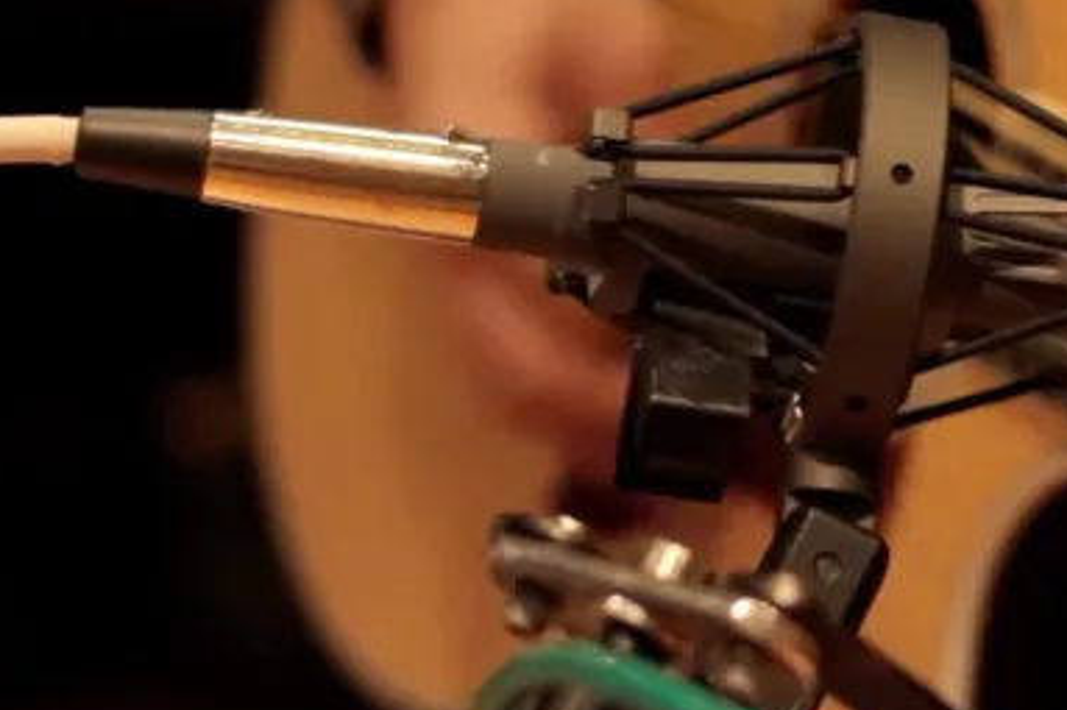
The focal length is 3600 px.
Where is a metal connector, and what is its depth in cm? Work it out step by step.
Pixel: (346, 174)
Edges: (210, 157), (483, 193)
Span in the image = sqrt((483 - 210)**2 + (193 - 157)**2) = 275 px
Physical span ~ 5.0 cm
Depth = focal length * physical span / span in the image = 3600 * 5.0 / 275 = 65.5 cm
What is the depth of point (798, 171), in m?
0.659
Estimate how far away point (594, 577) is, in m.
0.627
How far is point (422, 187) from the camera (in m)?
0.655
